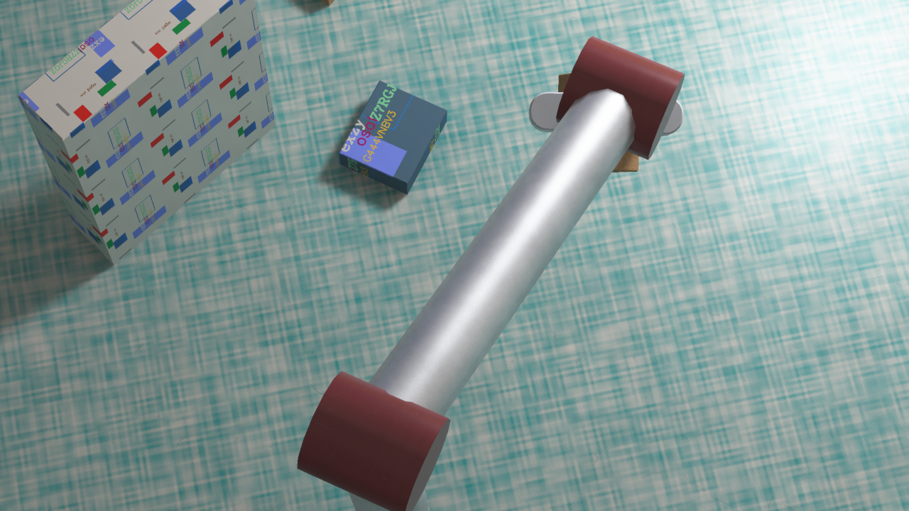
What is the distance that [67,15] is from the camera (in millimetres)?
1872

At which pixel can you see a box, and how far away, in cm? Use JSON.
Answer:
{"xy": [393, 137], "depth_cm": 180.1}

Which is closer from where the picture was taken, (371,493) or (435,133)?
(371,493)

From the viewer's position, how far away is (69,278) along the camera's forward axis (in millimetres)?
1773

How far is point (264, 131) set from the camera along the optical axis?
182.1 centimetres

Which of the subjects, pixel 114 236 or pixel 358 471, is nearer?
pixel 358 471

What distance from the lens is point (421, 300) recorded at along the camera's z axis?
1.770 m

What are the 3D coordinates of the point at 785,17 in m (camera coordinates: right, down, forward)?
(0.321, -0.231, 1.883)

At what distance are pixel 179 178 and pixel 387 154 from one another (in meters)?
0.193

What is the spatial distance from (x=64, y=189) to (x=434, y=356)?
70.1cm

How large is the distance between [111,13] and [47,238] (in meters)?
0.238

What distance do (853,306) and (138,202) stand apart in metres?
0.653

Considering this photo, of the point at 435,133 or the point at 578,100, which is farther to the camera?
the point at 435,133

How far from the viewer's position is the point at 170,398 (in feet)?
5.684

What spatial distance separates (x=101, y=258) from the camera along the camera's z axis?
1.780 m

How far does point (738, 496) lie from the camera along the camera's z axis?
1.707 m

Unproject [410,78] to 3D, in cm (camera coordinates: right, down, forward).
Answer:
(-4.2, -16.9, 185.3)

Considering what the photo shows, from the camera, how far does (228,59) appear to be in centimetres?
165.0
